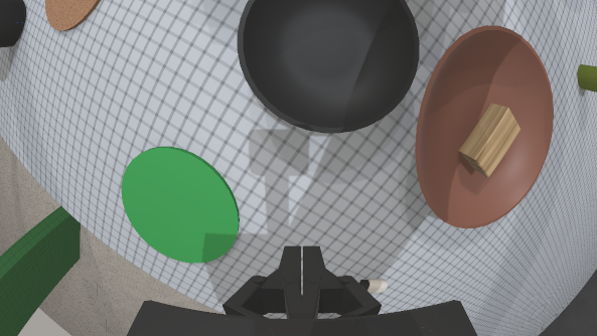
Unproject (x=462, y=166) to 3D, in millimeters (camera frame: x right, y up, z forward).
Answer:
(124, 1, 156)

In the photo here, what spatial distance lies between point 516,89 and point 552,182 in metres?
0.15

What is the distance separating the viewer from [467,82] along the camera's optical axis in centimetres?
13.3

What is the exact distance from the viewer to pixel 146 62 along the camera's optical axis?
13.0 cm

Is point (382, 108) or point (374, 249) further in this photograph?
point (374, 249)

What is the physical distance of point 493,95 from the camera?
0.445 feet

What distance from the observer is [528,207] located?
0.589 feet

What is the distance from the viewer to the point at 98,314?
145.2cm

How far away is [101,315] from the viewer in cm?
145.1

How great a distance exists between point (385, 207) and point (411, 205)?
23mm

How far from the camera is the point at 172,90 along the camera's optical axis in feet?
0.45

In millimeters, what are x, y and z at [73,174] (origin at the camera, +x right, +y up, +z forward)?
(-209, -7, 158)

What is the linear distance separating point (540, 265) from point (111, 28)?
58.1 cm

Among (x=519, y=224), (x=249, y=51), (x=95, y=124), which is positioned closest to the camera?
(x=249, y=51)

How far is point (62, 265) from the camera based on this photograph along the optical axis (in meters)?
0.92

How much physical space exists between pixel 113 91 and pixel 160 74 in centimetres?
4.4

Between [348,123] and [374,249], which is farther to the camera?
[374,249]

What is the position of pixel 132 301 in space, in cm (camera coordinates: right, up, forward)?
(-121.1, -97.7, 129.9)

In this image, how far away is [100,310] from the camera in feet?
4.64

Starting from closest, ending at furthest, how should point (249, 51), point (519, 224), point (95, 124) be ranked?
point (249, 51) → point (95, 124) → point (519, 224)

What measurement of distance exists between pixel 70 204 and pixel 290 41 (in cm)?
25.7

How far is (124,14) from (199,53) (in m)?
0.07

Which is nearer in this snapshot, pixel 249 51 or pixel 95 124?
pixel 249 51
